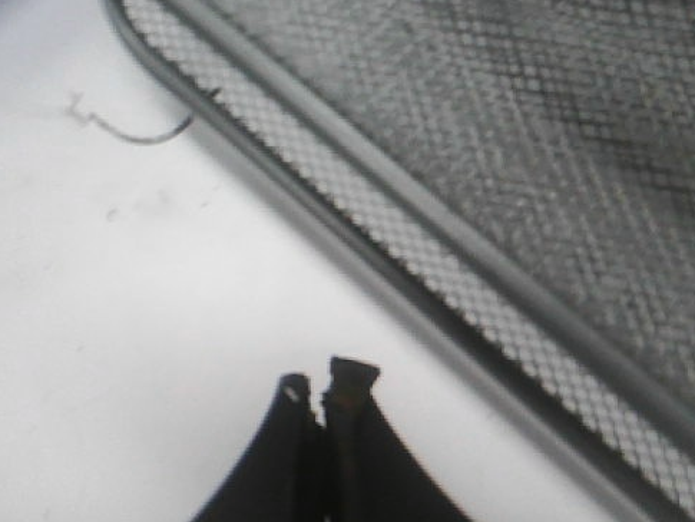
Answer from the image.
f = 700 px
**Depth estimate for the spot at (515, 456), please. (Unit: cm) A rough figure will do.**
21 cm

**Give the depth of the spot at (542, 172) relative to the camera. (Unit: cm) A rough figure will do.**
21 cm

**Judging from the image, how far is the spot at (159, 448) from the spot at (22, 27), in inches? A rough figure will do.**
5 in

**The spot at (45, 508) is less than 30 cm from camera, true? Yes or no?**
Yes

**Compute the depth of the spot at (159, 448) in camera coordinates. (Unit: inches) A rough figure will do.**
8 in

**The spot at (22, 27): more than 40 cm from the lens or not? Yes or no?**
No

